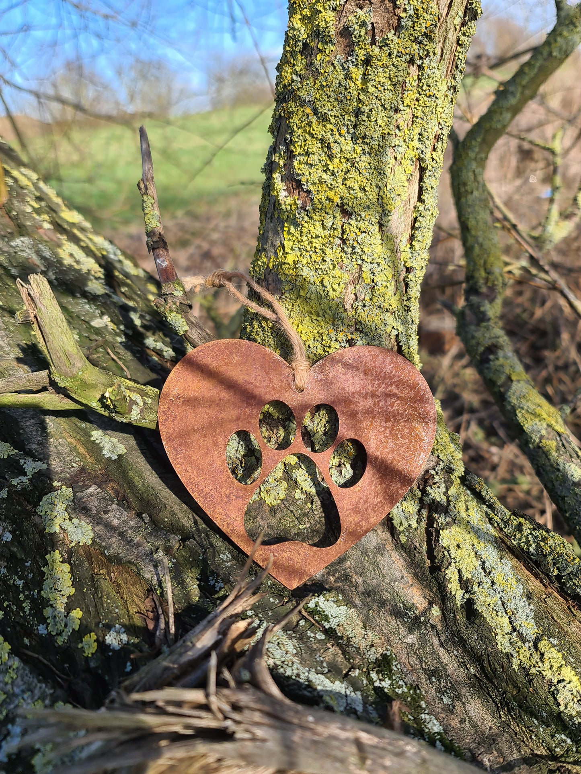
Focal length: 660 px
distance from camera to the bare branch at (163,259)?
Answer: 25.9 cm
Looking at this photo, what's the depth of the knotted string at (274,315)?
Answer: 25.2 cm
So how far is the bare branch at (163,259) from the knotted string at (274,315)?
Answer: 5.0 cm
